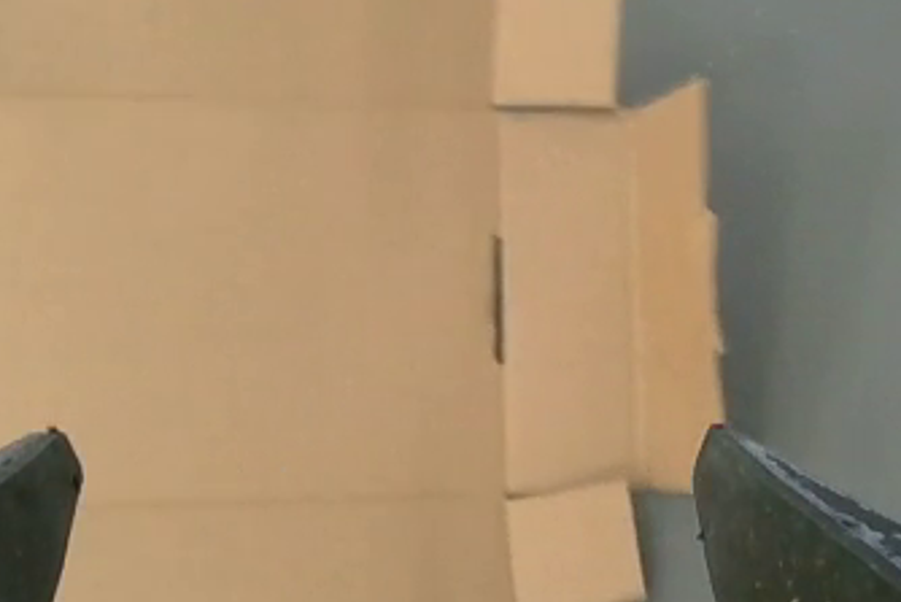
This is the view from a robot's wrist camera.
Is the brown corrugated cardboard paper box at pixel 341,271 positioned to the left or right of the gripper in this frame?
Left

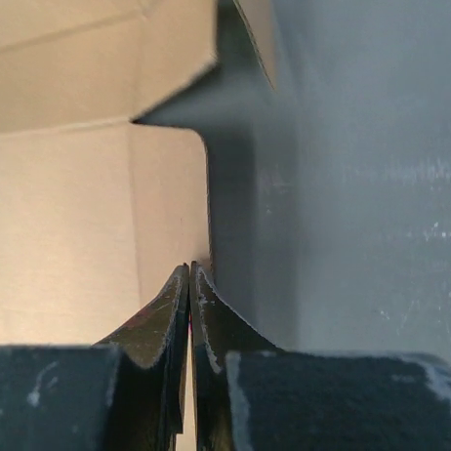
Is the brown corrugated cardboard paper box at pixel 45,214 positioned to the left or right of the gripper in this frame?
Left

